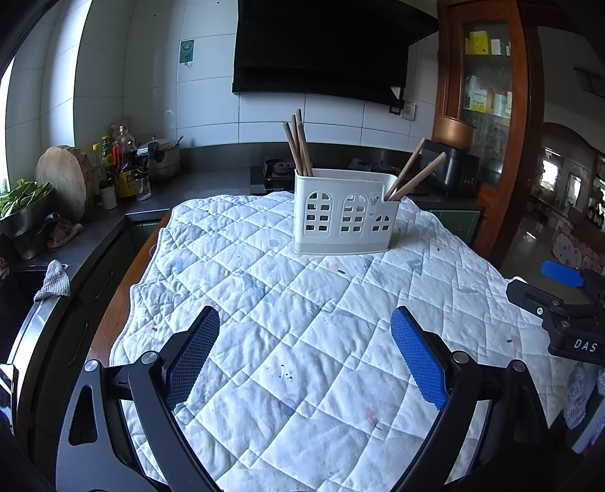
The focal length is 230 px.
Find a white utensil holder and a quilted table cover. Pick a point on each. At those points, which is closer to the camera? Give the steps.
White utensil holder: at (343, 214), depth ≈ 38.8 cm
Quilted table cover: at (305, 395), depth ≈ 20.2 cm
Comparison: 20.2 < 38.8
Closer: quilted table cover
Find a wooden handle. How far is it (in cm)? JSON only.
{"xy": [439, 159], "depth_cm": 32.5}
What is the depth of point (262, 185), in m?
0.826
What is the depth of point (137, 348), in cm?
21.3
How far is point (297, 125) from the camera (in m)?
0.294
